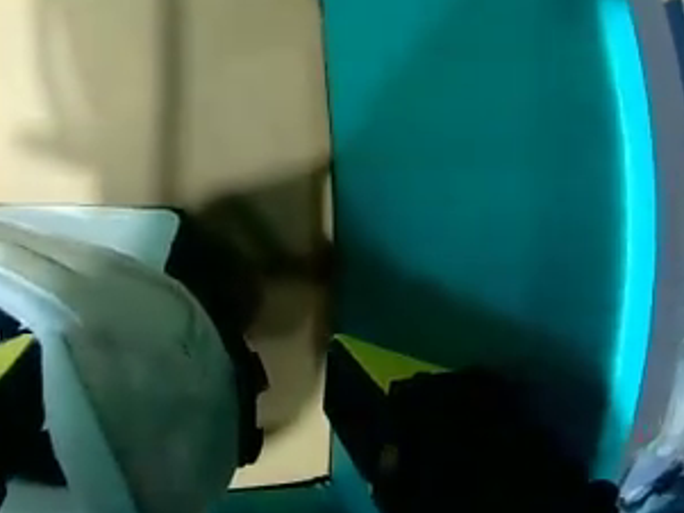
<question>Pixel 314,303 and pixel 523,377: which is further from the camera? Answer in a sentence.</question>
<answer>Of pixel 314,303 and pixel 523,377, the one sitting further away is pixel 314,303.</answer>
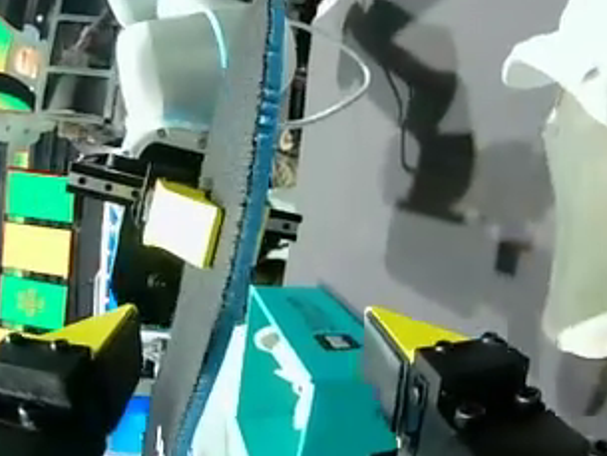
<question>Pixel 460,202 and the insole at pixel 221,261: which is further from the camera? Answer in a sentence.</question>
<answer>Of pixel 460,202 and the insole at pixel 221,261, the one sitting further away is pixel 460,202.</answer>
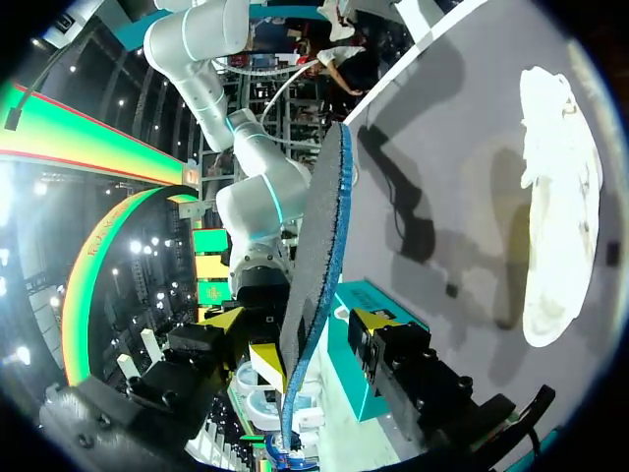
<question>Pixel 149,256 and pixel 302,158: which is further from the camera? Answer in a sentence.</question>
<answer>Of pixel 149,256 and pixel 302,158, the one sitting further away is pixel 149,256.</answer>
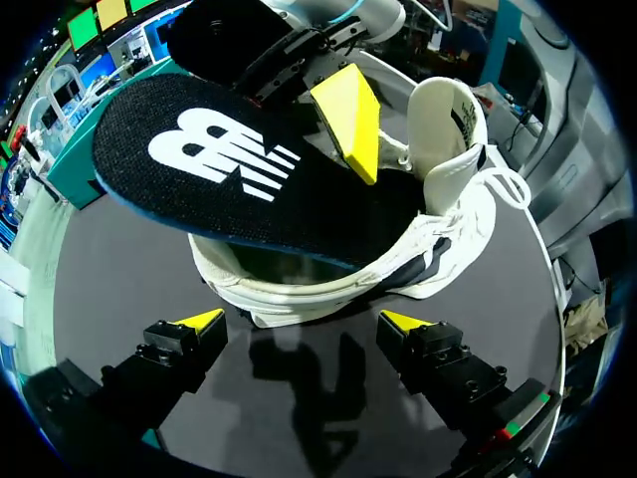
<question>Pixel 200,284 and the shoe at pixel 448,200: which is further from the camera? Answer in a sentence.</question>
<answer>Of pixel 200,284 and the shoe at pixel 448,200, the one sitting further away is pixel 200,284.</answer>
